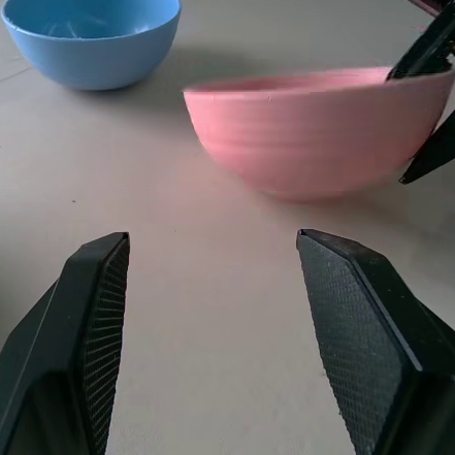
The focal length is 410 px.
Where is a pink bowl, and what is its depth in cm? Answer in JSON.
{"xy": [318, 135], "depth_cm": 16.6}
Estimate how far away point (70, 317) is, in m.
0.065
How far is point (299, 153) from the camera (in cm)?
17.3
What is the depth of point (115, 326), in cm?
8.0
